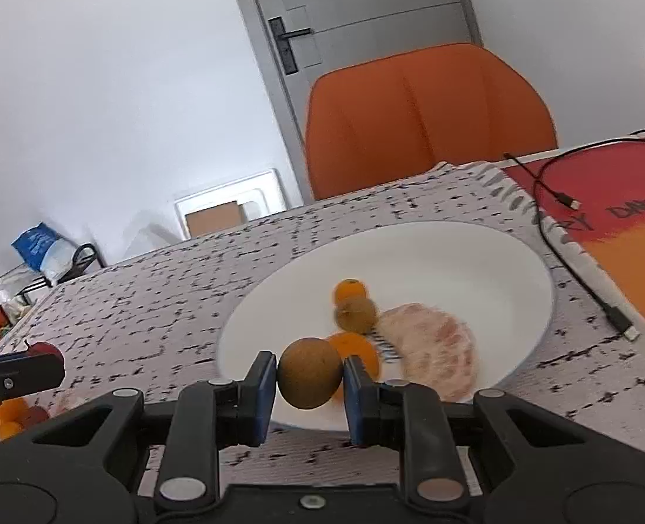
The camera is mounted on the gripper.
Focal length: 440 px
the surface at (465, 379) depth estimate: 21.0cm
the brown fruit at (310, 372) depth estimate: 12.8cm
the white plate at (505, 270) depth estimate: 26.8cm
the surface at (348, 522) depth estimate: 5.1cm
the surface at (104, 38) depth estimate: 151.2cm
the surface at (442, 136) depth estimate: 80.0cm
